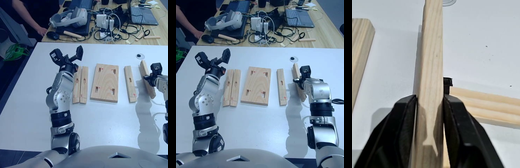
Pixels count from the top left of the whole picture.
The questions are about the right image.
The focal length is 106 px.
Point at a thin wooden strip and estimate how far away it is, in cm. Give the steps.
Location: (498, 108)
Opposite edges: (492, 124), (497, 95)
Size in pixels = sqrt((497 - 492)^2 + (124 - 95)^2) = 29 px
Actual size ≈ 3.5 cm
Distance = focal length * actual size / size in pixels = 106 * 3.5 / 29 = 12.8 cm
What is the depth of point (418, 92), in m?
0.095
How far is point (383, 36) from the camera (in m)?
0.147
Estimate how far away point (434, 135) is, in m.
0.081
